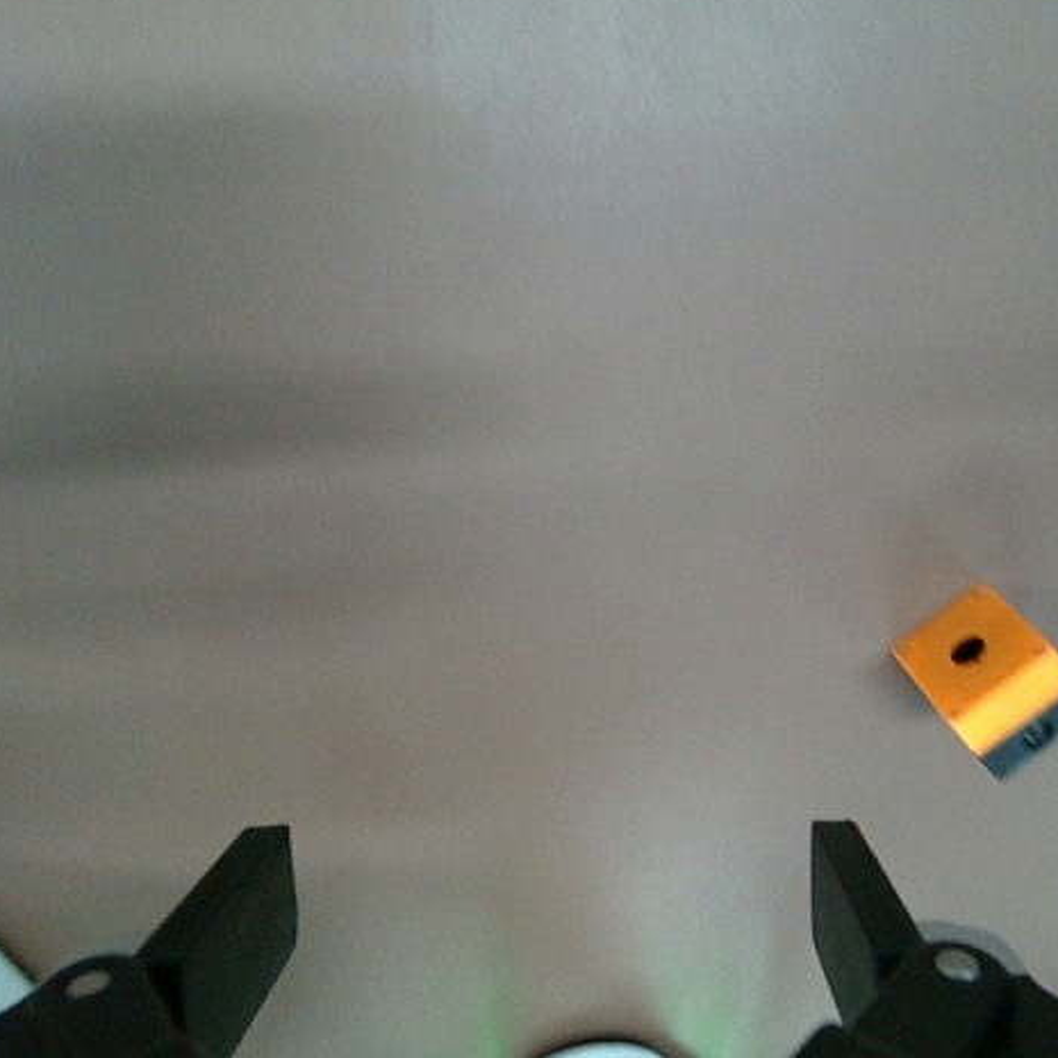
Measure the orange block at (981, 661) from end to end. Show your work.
Actual size ≈ 9.6 cm
Edge pixels: (942, 610), (1047, 745)
Apparent size = sqrt((1047 - 942)^2 + (745 - 610)^2) = 171 px
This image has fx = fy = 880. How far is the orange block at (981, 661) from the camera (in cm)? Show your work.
Depth = focal length * actual size / apparent size = 880 * 9.6 / 171 = 49.4 cm
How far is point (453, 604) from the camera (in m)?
0.486
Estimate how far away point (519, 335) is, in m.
0.427
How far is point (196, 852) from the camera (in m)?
0.529
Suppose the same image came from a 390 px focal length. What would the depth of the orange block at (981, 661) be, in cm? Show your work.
Depth = focal length * actual size / apparent size = 390 * 9.6 / 171 = 21.9 cm
